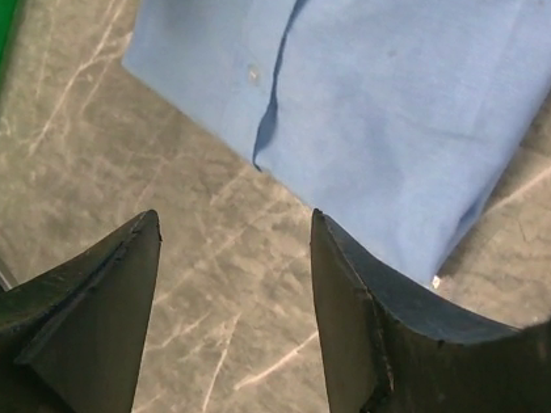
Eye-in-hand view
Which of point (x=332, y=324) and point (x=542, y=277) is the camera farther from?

Point (x=542, y=277).

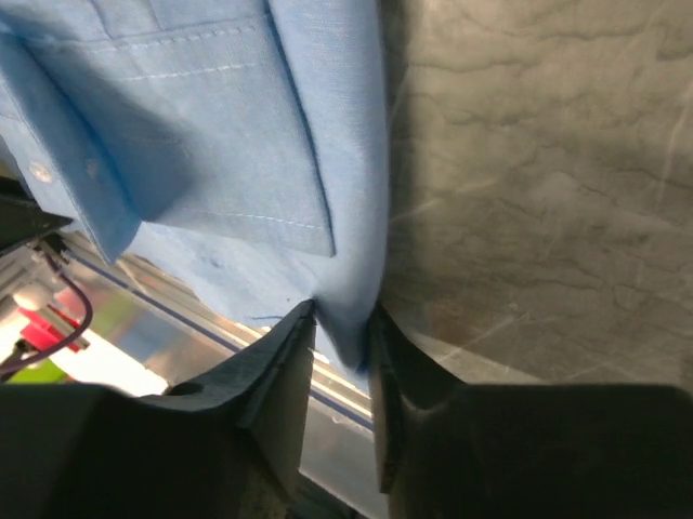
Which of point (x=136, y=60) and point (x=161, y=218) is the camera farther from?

Point (x=161, y=218).

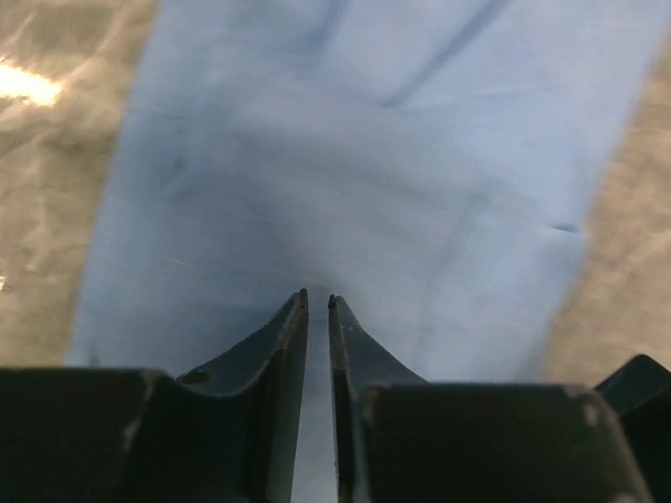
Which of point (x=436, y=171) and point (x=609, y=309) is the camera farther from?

Point (x=609, y=309).

